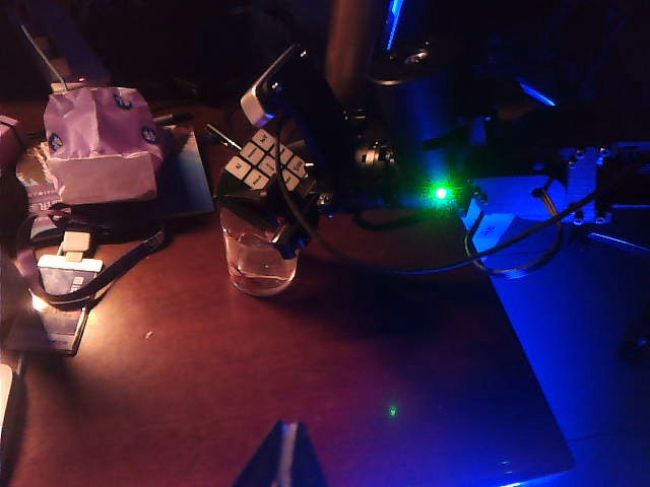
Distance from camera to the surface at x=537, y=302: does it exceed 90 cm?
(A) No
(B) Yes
B
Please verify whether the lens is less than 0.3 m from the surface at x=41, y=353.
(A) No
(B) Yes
A
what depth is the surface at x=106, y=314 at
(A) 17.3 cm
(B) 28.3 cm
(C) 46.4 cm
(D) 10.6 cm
C
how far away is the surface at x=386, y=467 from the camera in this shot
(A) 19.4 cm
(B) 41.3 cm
B
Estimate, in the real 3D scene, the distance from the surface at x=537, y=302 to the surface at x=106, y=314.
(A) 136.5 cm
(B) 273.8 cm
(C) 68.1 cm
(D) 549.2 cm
A
